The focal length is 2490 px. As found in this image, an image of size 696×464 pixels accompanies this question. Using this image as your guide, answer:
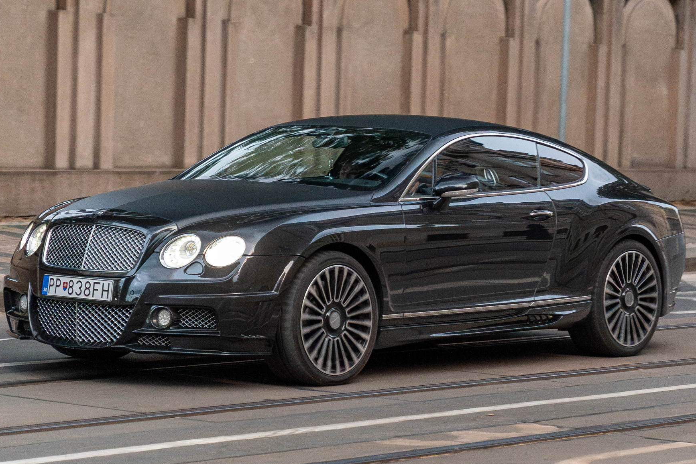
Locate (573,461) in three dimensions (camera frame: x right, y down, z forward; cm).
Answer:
(93, 95, 1030)

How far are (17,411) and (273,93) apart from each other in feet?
66.4

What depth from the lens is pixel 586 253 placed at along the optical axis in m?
15.6

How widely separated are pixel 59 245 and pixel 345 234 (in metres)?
1.52

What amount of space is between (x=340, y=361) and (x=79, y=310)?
4.72 ft

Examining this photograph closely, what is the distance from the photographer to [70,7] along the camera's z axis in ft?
94.5

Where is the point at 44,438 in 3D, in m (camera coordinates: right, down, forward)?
(-1.31, 0.89, 10.76)

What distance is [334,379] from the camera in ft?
43.6

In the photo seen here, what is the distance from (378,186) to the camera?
13982 millimetres

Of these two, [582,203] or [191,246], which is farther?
[582,203]

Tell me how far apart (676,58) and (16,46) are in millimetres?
14357

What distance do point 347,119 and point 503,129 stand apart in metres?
0.98

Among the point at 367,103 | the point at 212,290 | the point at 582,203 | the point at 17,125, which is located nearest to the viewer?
the point at 212,290

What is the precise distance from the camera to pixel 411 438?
11.0m

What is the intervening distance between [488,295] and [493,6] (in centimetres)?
2128

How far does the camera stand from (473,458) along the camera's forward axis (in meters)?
10.4

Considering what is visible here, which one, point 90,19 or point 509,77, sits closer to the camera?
point 90,19

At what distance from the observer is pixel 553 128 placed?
36832 mm

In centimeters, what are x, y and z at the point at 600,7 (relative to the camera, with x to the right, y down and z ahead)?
(383, -341, 3784)

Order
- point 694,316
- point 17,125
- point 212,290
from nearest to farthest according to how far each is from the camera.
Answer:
1. point 212,290
2. point 694,316
3. point 17,125

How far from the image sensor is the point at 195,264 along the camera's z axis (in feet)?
41.7

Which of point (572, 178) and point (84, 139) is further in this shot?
point (84, 139)

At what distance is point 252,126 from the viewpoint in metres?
31.8
